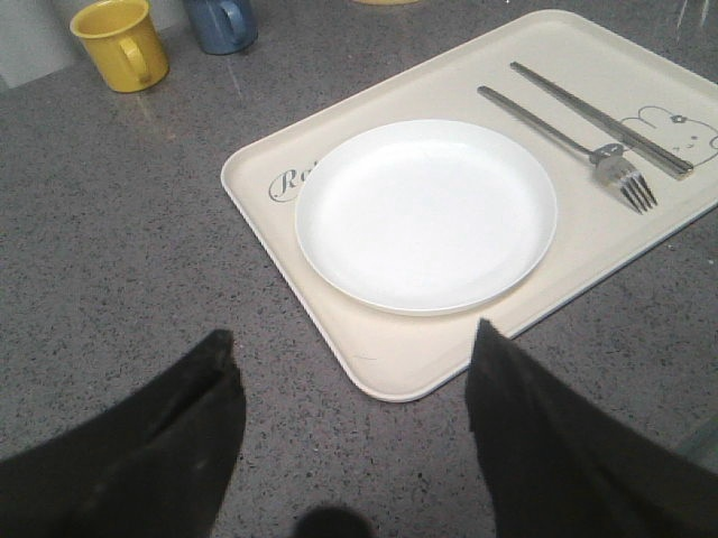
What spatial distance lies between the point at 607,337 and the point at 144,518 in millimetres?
314

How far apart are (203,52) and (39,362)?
0.374m

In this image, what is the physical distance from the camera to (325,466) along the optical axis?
30.3 centimetres

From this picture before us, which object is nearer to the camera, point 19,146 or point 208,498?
point 208,498

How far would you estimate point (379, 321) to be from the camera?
0.356 m

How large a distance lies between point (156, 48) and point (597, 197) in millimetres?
437

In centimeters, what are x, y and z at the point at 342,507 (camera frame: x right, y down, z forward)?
(-0.9, 13.7, 28.9)

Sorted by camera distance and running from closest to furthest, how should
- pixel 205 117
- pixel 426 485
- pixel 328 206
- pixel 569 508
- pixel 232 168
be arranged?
pixel 569 508 < pixel 426 485 < pixel 328 206 < pixel 232 168 < pixel 205 117

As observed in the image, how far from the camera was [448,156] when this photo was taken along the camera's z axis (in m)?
0.442

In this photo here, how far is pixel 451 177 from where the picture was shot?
428 millimetres

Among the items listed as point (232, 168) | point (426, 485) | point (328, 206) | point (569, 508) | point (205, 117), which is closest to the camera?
point (569, 508)

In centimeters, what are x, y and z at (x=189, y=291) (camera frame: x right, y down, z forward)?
(-12.1, 3.4, 39.2)

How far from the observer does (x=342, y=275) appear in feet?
1.239

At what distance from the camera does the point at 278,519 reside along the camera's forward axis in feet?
0.948

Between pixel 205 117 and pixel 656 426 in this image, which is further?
pixel 205 117

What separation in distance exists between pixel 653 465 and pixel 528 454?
0.88 inches

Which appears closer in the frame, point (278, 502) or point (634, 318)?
point (278, 502)

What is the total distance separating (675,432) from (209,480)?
284 millimetres

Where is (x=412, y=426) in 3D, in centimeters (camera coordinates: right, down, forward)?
(3.0, 10.3, 31.1)

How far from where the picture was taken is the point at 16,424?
34.2 cm

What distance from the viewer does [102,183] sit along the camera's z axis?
48.1 centimetres

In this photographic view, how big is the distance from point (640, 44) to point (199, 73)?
17.01 inches

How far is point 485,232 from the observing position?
1.276 ft
